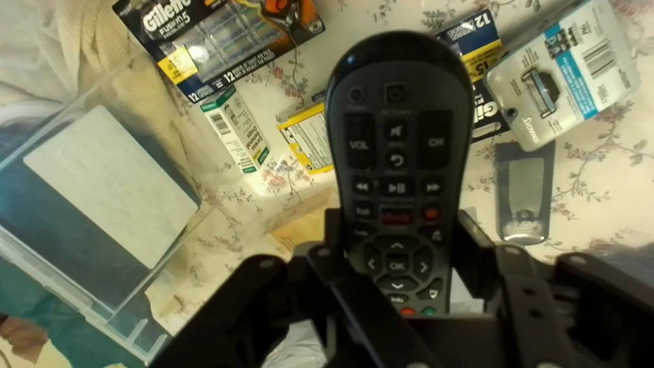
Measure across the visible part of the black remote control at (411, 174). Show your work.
Actual size ≈ 4.7 cm
Edge pixels: (335, 174), (463, 174)
Size in the image = 463 - 335 = 128 px
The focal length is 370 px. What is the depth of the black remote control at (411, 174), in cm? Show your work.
Distance from the camera = focal length · actual size / size in the image = 370 · 4.7 / 128 = 13.6 cm
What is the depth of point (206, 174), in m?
0.565
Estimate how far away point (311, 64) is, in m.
0.429
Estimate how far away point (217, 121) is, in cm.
44.9
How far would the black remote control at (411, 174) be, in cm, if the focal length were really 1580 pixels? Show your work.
Distance from the camera = focal length · actual size / size in the image = 1580 · 4.7 / 128 = 58.0 cm
